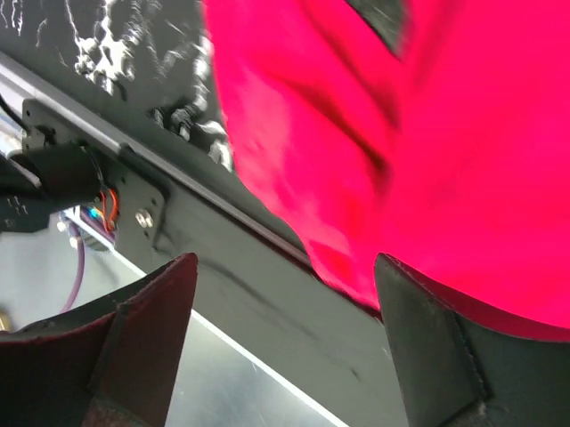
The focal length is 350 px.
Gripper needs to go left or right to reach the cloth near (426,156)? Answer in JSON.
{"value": "right"}
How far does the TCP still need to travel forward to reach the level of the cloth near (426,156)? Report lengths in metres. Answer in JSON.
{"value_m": 0.058}
